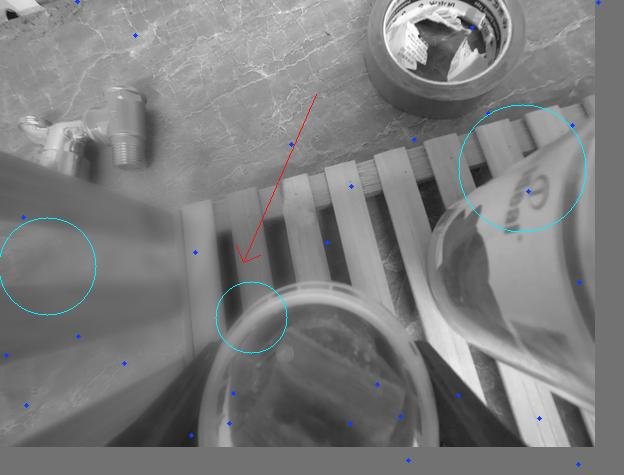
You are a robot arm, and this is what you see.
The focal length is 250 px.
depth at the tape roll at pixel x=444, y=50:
16.3 cm.
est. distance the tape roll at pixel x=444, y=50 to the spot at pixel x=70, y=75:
29.9 cm.
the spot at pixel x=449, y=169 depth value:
14.1 cm.
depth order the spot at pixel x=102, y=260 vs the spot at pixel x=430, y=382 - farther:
The spot at pixel x=102, y=260.
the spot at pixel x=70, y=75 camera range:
22.1 cm.
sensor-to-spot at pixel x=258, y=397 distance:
7.3 cm.
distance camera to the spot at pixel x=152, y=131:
19.9 cm.
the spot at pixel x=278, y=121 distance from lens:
18.5 cm.
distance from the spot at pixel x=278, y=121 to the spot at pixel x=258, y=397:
16.2 cm.
